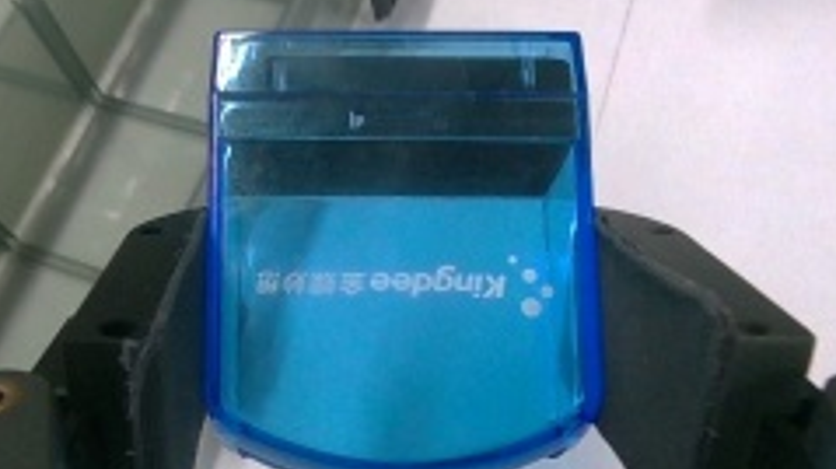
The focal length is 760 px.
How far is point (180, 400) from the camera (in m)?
0.089
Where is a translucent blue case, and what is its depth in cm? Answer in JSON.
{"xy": [404, 362], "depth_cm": 9.7}
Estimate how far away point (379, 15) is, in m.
0.206
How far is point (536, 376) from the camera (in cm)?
9.7
